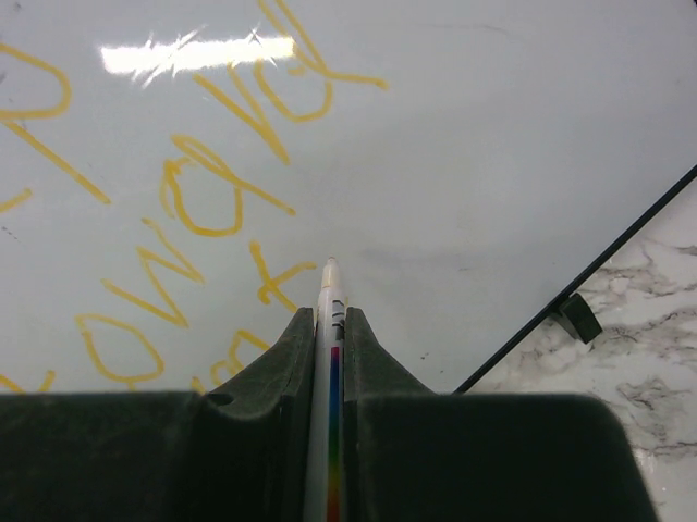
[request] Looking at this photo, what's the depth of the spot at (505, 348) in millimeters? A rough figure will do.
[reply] The camera is 245mm from the spot at (505, 348).
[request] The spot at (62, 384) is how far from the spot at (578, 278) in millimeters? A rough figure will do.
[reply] Approximately 275mm.
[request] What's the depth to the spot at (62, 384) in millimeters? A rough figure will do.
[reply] 201mm from the camera.
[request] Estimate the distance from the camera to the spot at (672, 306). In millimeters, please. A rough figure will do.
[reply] I'd say 247mm.
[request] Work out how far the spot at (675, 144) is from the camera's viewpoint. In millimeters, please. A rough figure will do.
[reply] The spot at (675, 144) sits about 231mm away.
